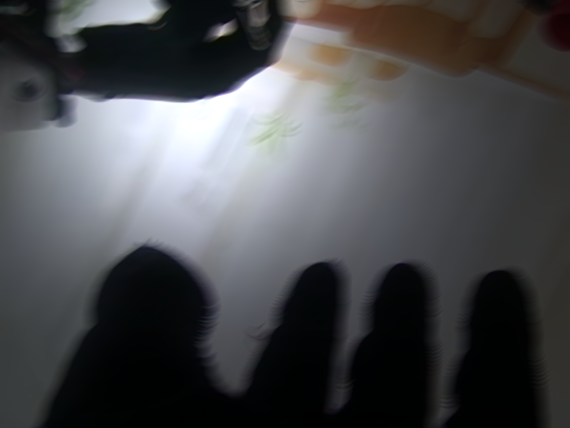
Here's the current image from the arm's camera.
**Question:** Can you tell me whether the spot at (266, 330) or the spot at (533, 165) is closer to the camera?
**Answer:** spot at (533, 165)

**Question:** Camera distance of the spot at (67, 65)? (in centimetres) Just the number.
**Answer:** 35.5

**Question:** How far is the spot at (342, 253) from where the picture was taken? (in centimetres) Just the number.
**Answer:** 52.6

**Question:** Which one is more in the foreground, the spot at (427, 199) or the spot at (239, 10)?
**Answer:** spot at (239, 10)

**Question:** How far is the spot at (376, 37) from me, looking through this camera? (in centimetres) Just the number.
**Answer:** 54.6

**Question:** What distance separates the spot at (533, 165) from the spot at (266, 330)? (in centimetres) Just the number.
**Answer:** 33.5

